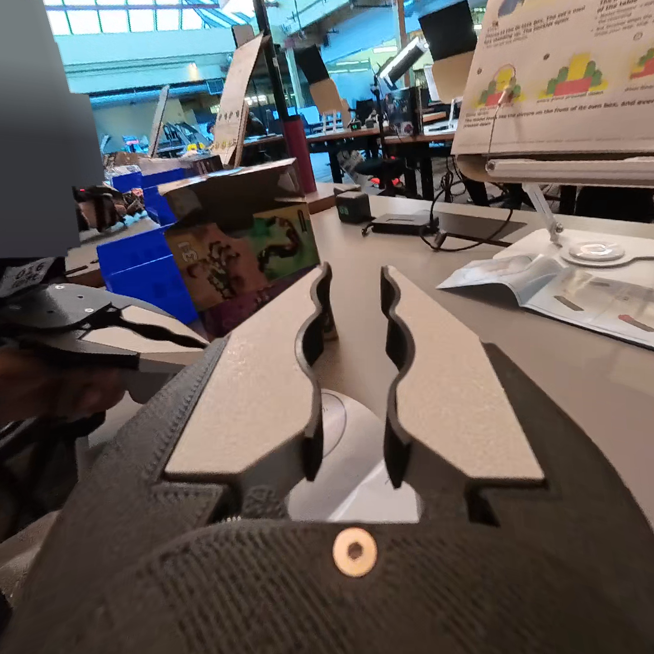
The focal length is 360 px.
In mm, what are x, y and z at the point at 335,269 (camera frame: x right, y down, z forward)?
(17, -99, 602)

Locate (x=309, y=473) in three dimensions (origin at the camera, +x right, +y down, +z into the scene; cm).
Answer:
(-0.3, 3.1, 8.1)

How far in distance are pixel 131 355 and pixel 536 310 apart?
386 millimetres

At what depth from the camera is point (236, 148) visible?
1222mm

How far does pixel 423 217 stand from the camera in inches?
26.92

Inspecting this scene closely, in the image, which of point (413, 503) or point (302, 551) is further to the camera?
point (413, 503)

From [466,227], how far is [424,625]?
694mm

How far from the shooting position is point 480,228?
0.630 metres

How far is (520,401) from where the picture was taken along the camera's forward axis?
0.076 m

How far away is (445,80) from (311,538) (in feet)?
7.962

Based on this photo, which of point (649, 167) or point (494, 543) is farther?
point (649, 167)

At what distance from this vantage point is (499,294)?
0.432 m

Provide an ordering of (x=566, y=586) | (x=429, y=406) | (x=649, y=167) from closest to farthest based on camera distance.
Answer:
(x=566, y=586)
(x=429, y=406)
(x=649, y=167)

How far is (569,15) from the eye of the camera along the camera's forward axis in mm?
346

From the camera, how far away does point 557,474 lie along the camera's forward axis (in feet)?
0.205

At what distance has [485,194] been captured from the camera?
94.54 inches

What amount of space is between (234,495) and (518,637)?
4.5cm

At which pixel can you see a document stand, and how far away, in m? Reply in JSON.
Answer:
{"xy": [604, 256], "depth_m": 0.430}

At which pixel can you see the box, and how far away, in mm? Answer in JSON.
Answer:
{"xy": [243, 256], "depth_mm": 370}

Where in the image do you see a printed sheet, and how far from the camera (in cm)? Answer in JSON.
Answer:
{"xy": [628, 7], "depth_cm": 30.5}
